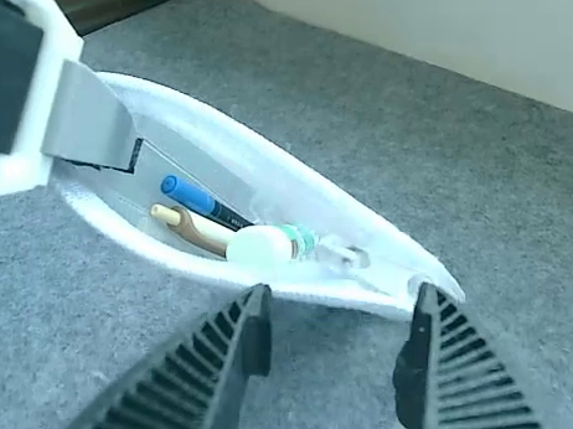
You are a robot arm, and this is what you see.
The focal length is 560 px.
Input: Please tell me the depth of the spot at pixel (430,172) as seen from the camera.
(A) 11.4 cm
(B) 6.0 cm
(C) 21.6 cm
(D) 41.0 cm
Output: (D) 41.0 cm
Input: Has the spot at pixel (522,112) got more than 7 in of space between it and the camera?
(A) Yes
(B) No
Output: (A) Yes
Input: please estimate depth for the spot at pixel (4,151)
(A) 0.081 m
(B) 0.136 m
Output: (B) 0.136 m
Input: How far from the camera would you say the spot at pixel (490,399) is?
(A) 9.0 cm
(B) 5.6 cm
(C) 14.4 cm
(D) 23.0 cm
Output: (A) 9.0 cm
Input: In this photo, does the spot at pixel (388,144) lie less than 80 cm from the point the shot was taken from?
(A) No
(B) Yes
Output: (B) Yes
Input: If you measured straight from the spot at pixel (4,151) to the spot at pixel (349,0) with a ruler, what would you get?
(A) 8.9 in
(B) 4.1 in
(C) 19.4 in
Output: (C) 19.4 in
